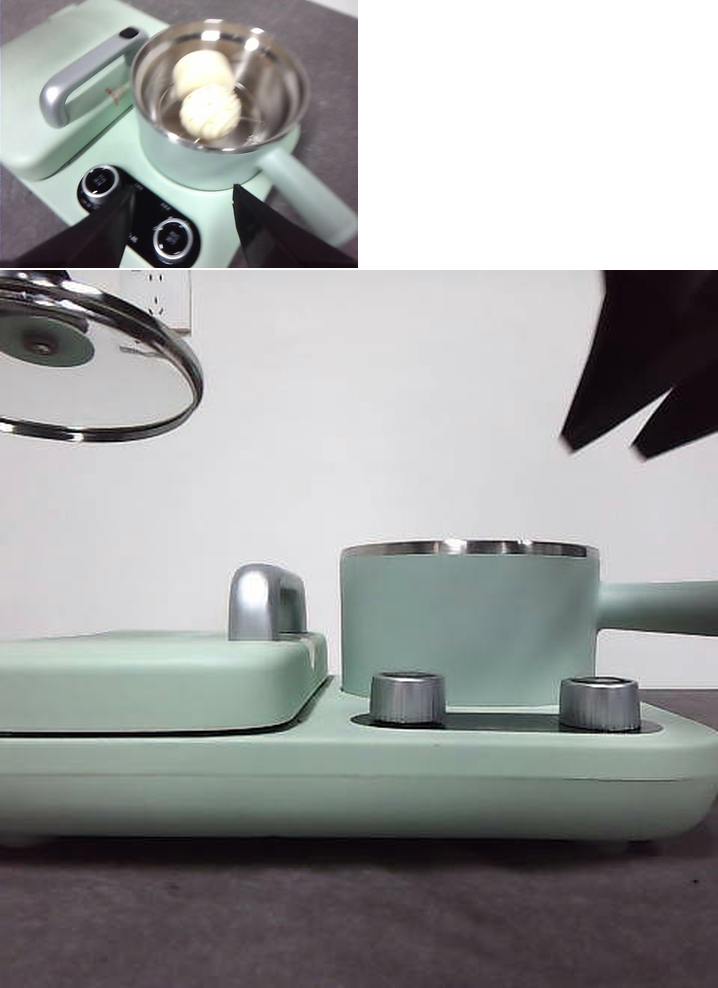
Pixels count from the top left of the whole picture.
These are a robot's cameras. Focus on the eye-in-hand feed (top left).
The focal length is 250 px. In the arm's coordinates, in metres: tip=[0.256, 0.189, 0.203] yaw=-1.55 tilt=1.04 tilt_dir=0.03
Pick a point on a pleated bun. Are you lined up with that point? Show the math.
Pleated bun: pixel (211, 110)
Spot straight below the gripper: (184, 250)
Offset right in the image ≈ 0.023 m
Offset up in the image ≈ 0.102 m
Image right, in the arm's axes = (cos(yaw), sin(yaw)) = (cos(-1.55), sin(-1.55)) = (0.021, -1.000)
Image up, in the arm's axes = (-sin(yaw), cos(yaw)) = (1.000, 0.021)
Move = offset right · image right + offset up · image up = 0.023 · (0.021, -1.000) + 0.102 · (1.000, 0.021) = (0.102, -0.021) m
Target = tip + move = (0.256, 0.189) + (0.102, -0.021) = (0.358, 0.168) m
Distance to move = √(0.102² + (-0.021)²) = 0.104 m
Lined up (within 0.02 m)? 0.104 ≥ 0.02, so no
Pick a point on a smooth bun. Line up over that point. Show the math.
Smooth bun: pixel (201, 69)
Spot straight below the gripper: (184, 250)
Offset right in the image ≈ 0.016 m
Offset up in the image ≈ 0.150 m
Image right, in the arm's axes = (cos(yaw), sin(yaw)) = (cos(-1.55), sin(-1.55)) = (0.021, -1.000)
Image up, in the arm's axes = (-sin(yaw), cos(yaw)) = (1.000, 0.021)
Move = offset right · image right + offset up · image up = 0.016 · (0.021, -1.000) + 0.150 · (1.000, 0.021) = (0.150, -0.013) m
Target = tip + move = (0.256, 0.189) + (0.150, -0.013) = (0.406, 0.176) m
Distance to move = √(0.150² + (-0.013)²) = 0.151 m
Lined up before the move (within 0.02 m)? 0.151 ≥ 0.02, so no
